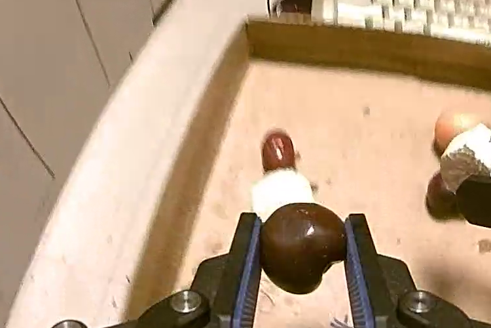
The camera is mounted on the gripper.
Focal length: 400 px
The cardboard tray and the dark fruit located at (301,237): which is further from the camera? the cardboard tray
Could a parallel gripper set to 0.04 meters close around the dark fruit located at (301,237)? yes
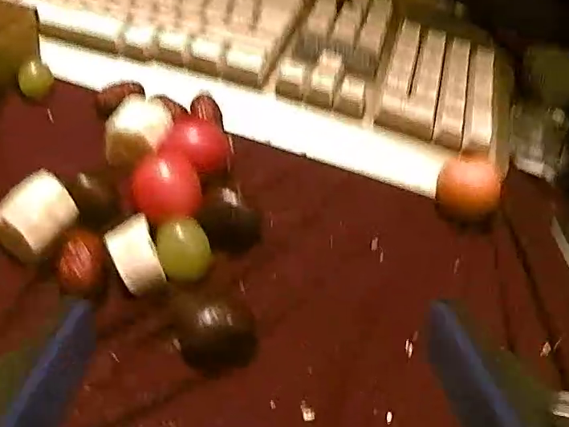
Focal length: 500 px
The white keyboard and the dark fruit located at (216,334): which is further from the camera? the white keyboard
